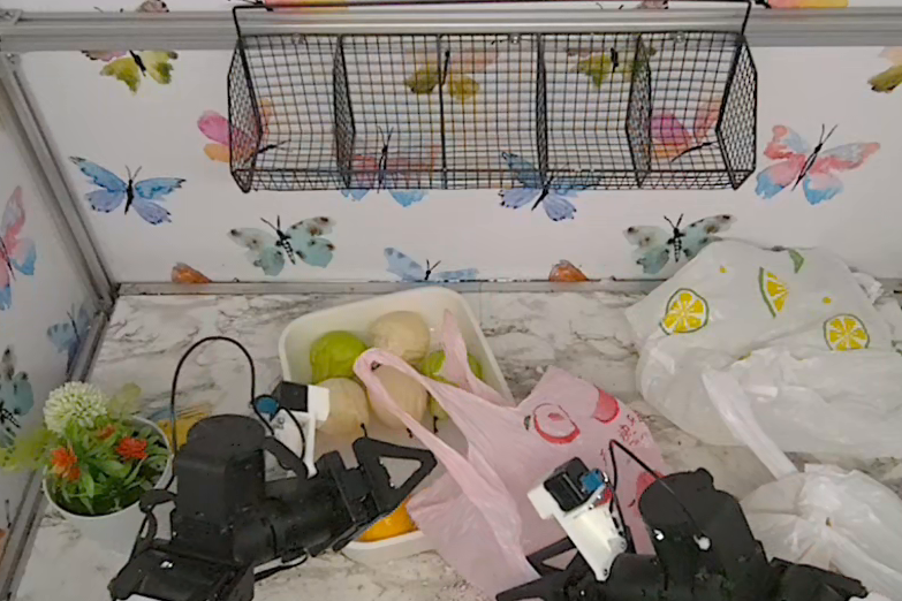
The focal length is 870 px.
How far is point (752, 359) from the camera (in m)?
1.012
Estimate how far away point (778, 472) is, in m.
0.881
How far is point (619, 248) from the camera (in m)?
1.224
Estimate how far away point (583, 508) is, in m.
0.682
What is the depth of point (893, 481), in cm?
103.6
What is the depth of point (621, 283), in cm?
126.9
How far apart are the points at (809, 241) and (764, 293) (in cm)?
16.0
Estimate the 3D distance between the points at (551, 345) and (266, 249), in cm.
42.6
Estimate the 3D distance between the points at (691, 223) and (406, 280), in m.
0.412
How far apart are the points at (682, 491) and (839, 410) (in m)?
0.523
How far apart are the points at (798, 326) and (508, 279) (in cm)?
40.7
